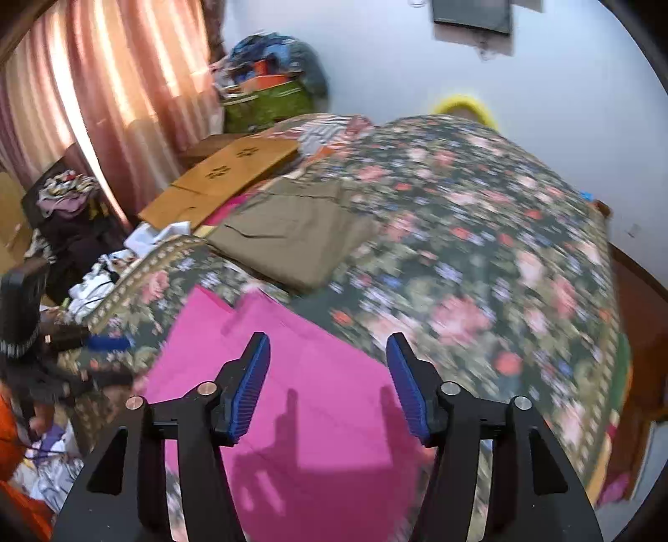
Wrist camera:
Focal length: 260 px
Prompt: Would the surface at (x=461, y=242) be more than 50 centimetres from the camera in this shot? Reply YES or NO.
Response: NO

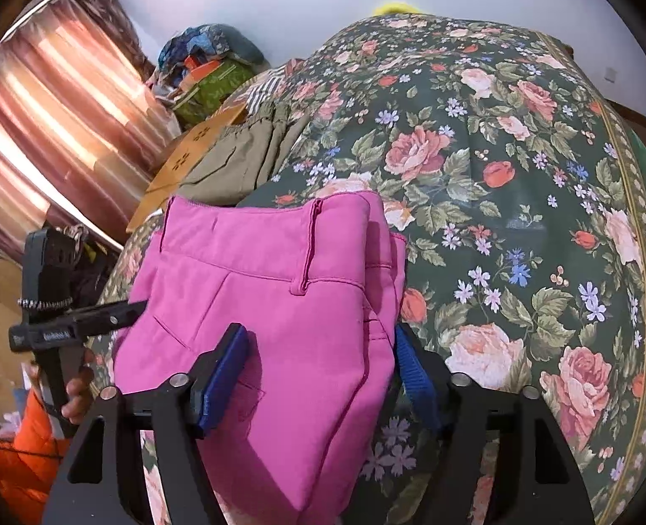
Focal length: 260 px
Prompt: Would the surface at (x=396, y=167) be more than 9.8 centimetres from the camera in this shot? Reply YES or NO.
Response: YES

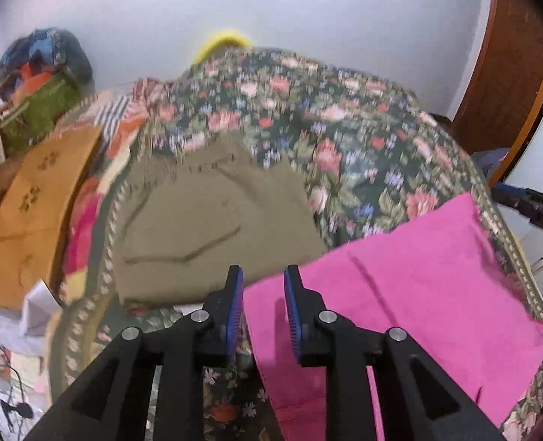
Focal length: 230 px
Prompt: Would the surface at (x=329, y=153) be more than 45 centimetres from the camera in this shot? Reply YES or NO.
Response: NO

